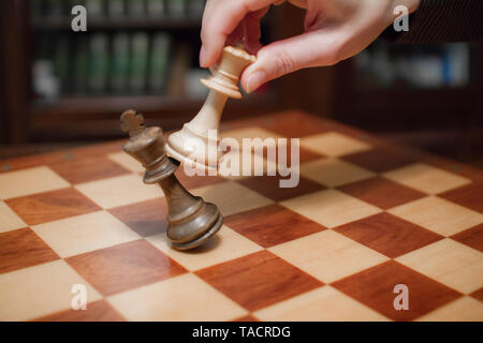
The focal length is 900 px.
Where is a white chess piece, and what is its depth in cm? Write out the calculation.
Location: (209, 113)
Edge pixels: (187, 163), (239, 48)
Size in pixels = √((239 - 187)² + (163 - 48)²) = 126 px
True size ≈ 7.4 cm
Depth = focal length · true size / size in pixels = 900 · 7.4 / 126 = 52.9 cm
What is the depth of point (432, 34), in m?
0.60
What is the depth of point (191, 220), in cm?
52.1
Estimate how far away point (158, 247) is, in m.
0.53
